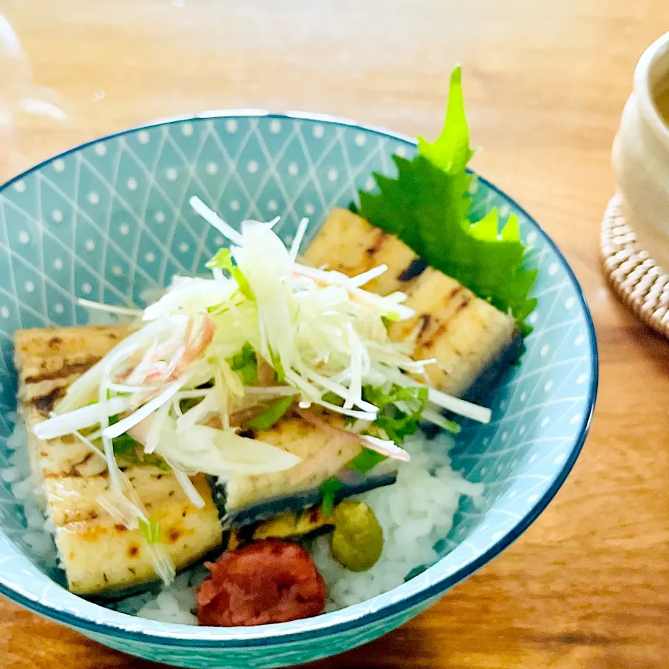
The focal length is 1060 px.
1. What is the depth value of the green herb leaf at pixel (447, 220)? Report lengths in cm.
Approx. 25.7 centimeters
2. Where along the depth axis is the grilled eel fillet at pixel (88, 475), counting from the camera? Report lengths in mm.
Approx. 228 millimeters
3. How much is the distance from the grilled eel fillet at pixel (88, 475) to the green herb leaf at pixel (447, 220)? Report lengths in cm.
Approx. 10.4 centimeters
